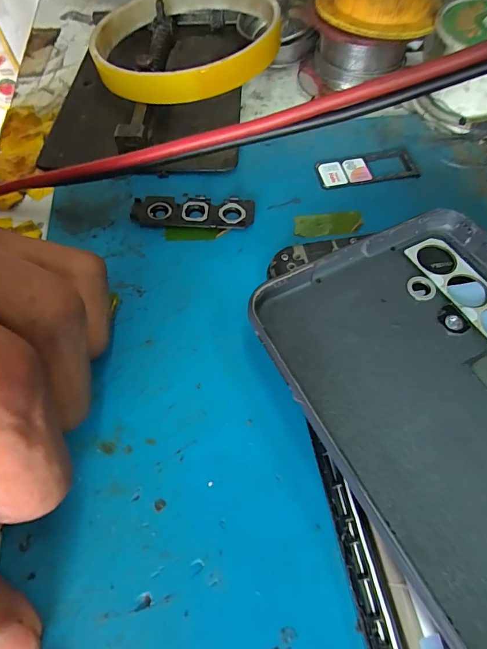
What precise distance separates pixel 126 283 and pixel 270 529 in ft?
0.267

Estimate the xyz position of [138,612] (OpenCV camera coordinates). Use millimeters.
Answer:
(-22, 62, 79)

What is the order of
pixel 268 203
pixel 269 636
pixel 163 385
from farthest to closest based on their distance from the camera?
pixel 268 203, pixel 163 385, pixel 269 636

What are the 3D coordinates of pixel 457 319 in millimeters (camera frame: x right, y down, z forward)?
(58, -1, 101)

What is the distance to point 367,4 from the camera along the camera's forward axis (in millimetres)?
142

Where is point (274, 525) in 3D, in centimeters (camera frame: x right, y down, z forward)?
(0.7, 4.7, 8.7)

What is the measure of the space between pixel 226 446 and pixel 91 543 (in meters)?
0.037

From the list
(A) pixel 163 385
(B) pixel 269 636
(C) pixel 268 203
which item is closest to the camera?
(B) pixel 269 636

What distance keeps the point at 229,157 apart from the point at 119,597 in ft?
0.461

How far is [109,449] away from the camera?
95 millimetres

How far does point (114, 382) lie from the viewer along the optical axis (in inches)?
4.06

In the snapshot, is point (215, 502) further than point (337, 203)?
No

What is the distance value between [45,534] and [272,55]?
0.586 ft

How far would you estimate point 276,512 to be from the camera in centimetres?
8.8

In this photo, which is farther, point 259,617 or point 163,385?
point 163,385

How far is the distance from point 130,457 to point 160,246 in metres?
0.068

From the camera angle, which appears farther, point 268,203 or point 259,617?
point 268,203

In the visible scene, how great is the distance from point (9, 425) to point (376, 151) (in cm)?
15.4

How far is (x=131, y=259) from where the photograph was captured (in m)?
0.124

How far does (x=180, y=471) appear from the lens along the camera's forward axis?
0.305ft

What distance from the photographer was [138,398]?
0.333 feet

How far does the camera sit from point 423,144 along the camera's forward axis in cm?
15.2

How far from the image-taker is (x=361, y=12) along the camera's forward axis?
0.144 metres
